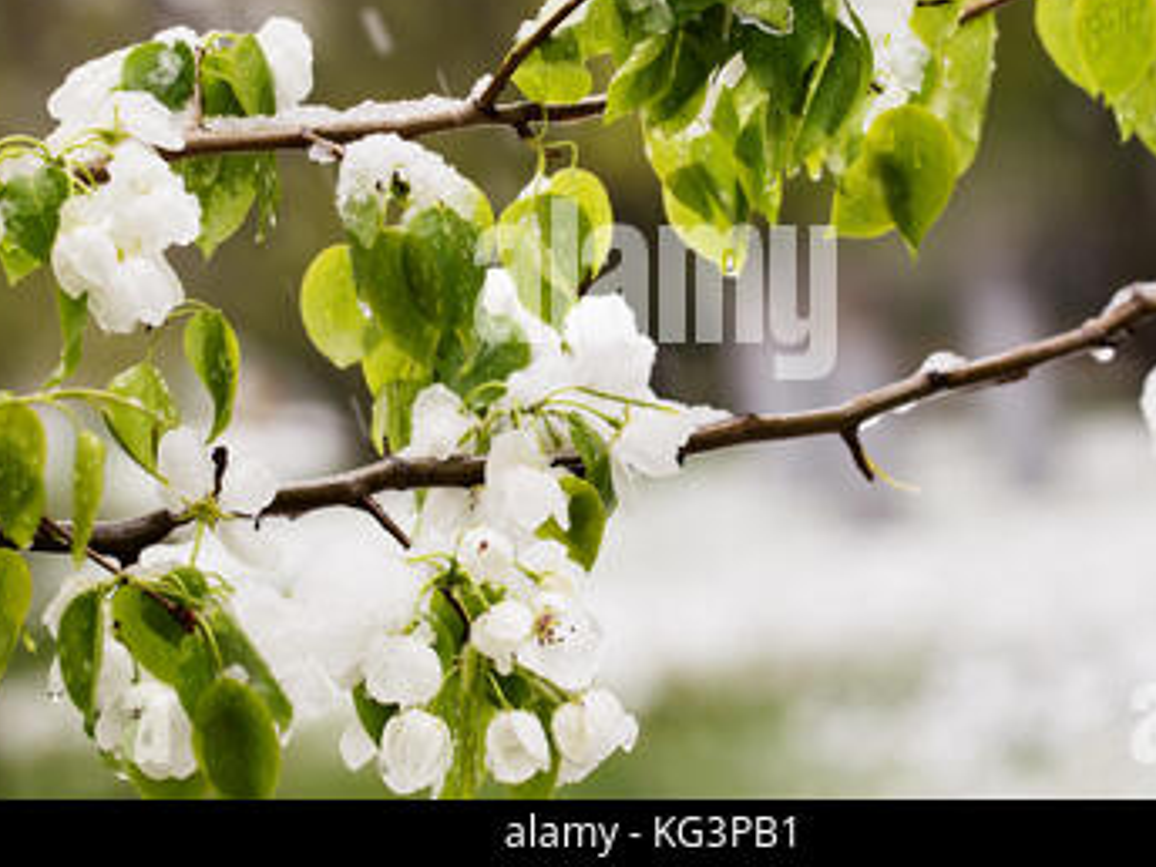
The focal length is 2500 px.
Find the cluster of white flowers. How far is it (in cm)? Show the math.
Location: (388, 593)
Edges: (112, 754), (710, 411)
Size in the image = √((710 - 112)² + (754 - 411)²) = 689 px
Physical size ≈ 16.6 cm
Depth = focal length × physical size / size in the image = 2500 × 16.6 / 689 = 60.2 cm
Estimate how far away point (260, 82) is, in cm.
66.5
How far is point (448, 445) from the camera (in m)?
0.626
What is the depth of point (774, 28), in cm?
57.5
